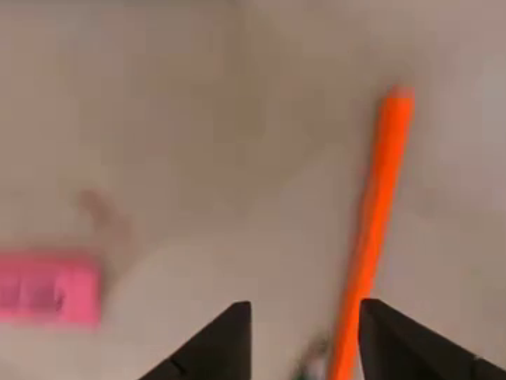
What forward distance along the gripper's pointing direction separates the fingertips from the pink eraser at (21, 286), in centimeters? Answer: 3.7 cm.
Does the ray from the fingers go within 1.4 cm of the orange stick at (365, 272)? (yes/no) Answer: No.
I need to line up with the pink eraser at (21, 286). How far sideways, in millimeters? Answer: Left by 89 mm.
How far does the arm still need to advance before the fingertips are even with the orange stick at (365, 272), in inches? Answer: 1.8 in.
